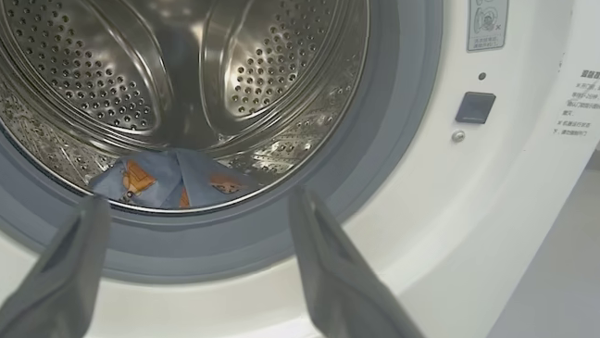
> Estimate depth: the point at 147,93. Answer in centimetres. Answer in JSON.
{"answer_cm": 55.4}
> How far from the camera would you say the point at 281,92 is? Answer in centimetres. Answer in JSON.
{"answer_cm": 59.3}
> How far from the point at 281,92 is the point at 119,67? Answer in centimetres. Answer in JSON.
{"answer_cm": 20.6}
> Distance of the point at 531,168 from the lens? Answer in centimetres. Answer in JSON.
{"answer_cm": 33.1}
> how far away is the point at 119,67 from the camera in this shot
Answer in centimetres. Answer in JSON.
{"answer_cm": 52.3}
